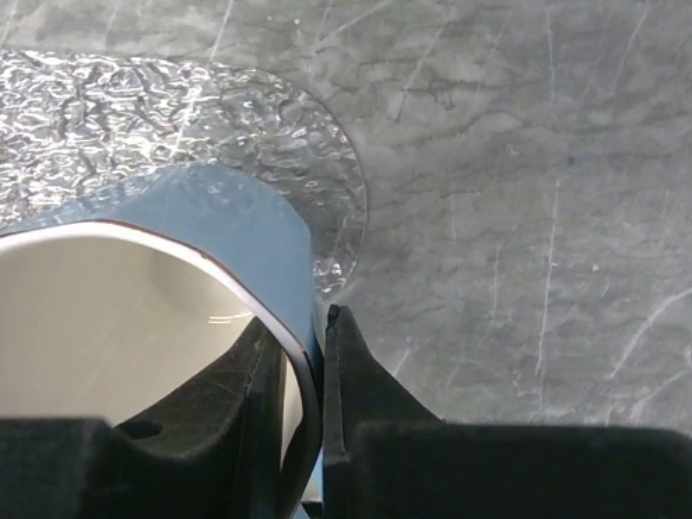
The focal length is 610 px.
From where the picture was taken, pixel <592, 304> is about 26.9 centimeters away.
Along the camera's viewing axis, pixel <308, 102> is 23.8 centimeters out.
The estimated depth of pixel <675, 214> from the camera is 25.7 centimeters.
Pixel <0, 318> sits 13.2 centimeters from the camera.
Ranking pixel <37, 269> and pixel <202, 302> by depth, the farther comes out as pixel <202, 302>.
